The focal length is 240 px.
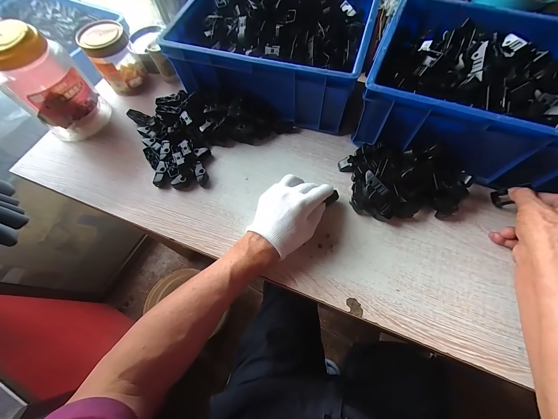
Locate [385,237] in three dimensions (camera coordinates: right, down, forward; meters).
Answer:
(0.168, 0.044, 0.377)

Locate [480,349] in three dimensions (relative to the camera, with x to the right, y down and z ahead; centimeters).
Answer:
(25.9, 18.1, 30.7)

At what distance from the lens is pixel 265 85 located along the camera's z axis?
393mm

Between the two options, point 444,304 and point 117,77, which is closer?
point 444,304

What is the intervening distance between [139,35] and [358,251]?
0.646m

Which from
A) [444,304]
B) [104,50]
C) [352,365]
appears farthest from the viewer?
[352,365]

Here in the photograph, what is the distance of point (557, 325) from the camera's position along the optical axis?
237 mm

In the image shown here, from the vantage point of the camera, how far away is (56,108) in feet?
1.363

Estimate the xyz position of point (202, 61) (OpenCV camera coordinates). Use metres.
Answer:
(-0.130, -0.252, 0.405)

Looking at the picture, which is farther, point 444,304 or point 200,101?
point 200,101

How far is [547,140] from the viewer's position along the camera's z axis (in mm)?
304

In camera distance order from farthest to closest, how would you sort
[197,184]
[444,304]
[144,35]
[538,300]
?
[144,35]
[197,184]
[444,304]
[538,300]

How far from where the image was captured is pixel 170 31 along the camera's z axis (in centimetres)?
42.0

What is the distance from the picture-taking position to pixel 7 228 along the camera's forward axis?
0.453 m

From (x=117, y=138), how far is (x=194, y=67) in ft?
0.725

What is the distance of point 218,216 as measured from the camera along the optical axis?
1.318 ft

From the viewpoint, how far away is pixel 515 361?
301 millimetres

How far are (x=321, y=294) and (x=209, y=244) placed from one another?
189 mm

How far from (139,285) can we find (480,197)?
1.230 metres

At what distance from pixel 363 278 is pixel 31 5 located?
180.4cm

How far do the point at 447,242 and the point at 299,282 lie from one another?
0.783ft

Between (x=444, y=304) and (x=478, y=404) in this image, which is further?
(x=478, y=404)

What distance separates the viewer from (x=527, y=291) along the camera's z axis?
0.278m
